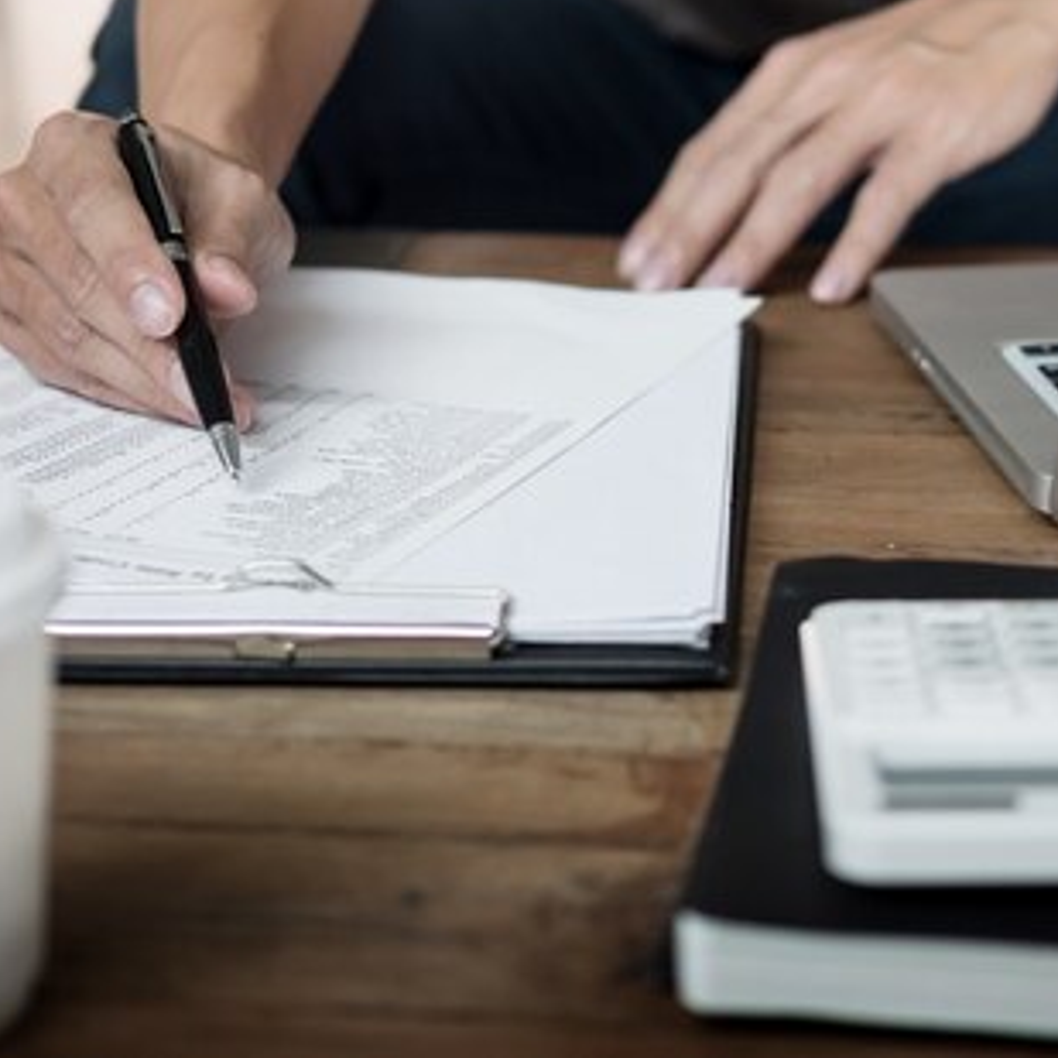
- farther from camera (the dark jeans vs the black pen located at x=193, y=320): the dark jeans
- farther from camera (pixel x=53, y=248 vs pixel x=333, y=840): pixel x=53, y=248
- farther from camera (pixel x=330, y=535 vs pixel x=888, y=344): pixel x=888, y=344
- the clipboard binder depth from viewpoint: 1.18 meters
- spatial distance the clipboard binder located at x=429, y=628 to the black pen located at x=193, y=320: 0.19 meters
